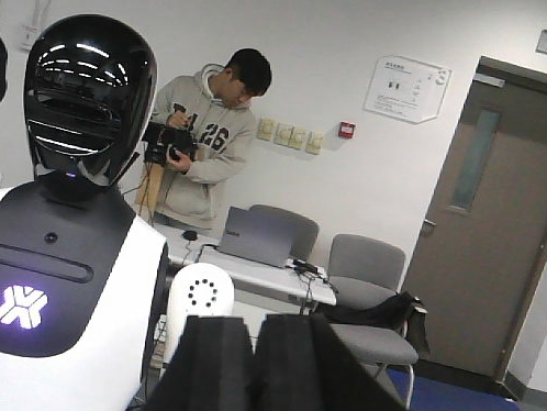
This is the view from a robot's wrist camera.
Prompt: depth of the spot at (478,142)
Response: 3.82 m.

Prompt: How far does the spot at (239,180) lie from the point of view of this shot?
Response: 3.47 m.

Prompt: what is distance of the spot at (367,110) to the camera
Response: 3.48 m.

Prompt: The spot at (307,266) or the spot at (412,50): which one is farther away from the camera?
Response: The spot at (412,50).

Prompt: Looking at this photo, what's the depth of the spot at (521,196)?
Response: 3.92 m.

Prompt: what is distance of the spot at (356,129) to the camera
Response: 3.49 m.

